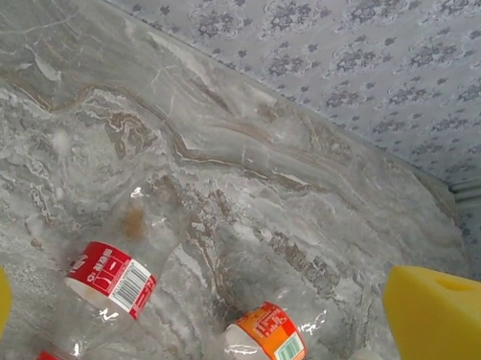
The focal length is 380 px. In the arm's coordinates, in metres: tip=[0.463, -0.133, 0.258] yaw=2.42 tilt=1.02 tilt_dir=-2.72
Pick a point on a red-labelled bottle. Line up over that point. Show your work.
Red-labelled bottle: pixel (114, 275)
Going straight down, the gripper lands at: (14, 309)
Error right in the image ≈ 0.051 m
Error up in the image ≈ 0.022 m
Image right, in the arm's axes = (cos(yaw), sin(yaw)) = (cos(2.42), sin(2.42)) = (-0.751, 0.661)
Image up, in the arm's axes = (-sin(yaw), cos(yaw)) = (-0.661, -0.751)
Move = error right × image right + error up × image up = 0.051 × (-0.751, 0.661) + 0.022 × (-0.661, -0.751) = (-0.053, 0.017) m
Goal = tip + move = (0.463, -0.133) + (-0.053, 0.017) = (0.410, -0.116) m
Length of the move = √((-0.053)² + 0.017²) = 0.056 m
Lined up to begin with (within 0.02 m)? 0.056 ≥ 0.02, so no
